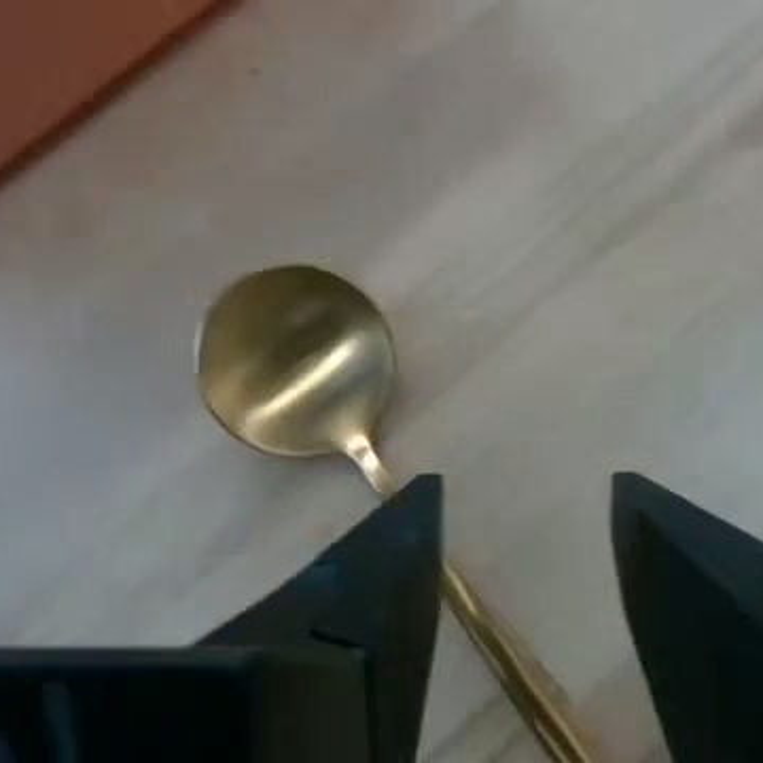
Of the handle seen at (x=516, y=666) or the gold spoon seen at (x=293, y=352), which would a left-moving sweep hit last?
the gold spoon
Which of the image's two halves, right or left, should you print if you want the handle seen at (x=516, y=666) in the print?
right
